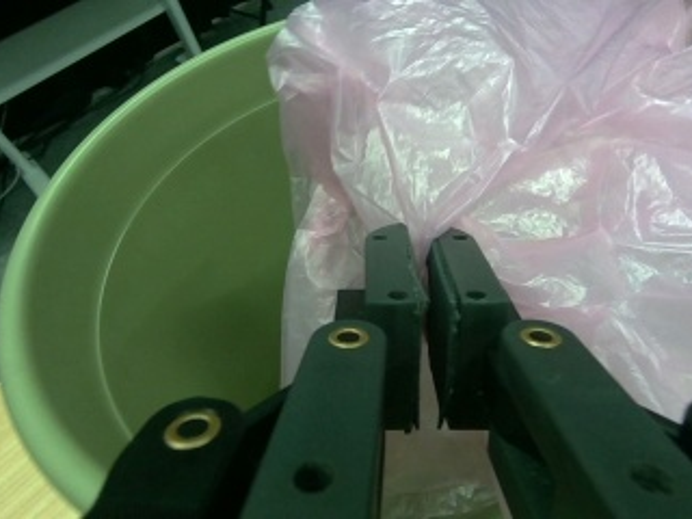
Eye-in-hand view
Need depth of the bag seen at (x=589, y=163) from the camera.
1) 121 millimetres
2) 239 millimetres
1
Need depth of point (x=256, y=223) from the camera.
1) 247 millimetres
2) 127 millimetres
1
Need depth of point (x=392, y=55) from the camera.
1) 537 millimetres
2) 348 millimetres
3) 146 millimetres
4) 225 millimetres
3
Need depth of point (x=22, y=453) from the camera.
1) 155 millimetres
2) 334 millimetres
2
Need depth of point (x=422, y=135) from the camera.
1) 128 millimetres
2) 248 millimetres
1
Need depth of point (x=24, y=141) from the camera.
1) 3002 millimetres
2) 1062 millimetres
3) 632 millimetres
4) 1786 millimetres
4
